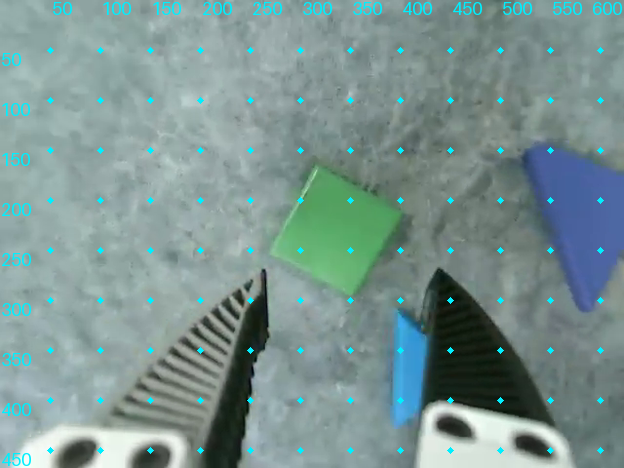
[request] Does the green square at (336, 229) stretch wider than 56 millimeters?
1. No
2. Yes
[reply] 1.
